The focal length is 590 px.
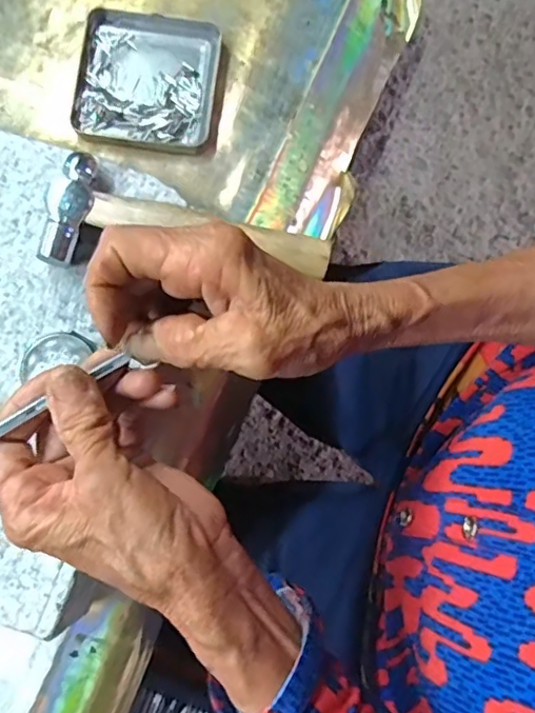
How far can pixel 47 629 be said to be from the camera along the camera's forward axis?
0.294 m

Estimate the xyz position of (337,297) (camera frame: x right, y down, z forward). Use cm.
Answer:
(3.0, -2.5, 25.0)

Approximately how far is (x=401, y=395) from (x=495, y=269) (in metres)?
0.148

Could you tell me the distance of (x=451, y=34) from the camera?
1.069 meters

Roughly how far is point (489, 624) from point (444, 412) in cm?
17.4

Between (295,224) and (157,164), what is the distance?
0.107 metres

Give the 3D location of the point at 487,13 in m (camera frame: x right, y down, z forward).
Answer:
(0.401, -0.626, 1.081)

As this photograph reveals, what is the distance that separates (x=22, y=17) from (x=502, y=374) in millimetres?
435

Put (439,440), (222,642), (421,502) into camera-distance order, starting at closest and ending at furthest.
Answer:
(222,642) < (421,502) < (439,440)

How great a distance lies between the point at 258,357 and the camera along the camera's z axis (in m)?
0.226

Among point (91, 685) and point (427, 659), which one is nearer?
point (427, 659)

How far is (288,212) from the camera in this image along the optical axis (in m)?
0.425

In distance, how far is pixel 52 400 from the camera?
0.796 ft

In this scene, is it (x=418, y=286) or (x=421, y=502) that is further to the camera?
(x=421, y=502)

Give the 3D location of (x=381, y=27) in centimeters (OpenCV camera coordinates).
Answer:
(8.8, -25.4, 45.9)

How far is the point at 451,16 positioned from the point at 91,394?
3.691 feet

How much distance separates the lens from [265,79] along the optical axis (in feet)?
1.423

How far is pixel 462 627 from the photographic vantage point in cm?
27.0

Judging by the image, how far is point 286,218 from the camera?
16.76 inches

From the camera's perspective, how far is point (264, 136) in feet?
1.397

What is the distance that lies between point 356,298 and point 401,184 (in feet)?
2.681

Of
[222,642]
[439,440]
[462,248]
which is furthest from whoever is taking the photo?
[462,248]

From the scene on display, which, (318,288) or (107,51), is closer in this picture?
(318,288)
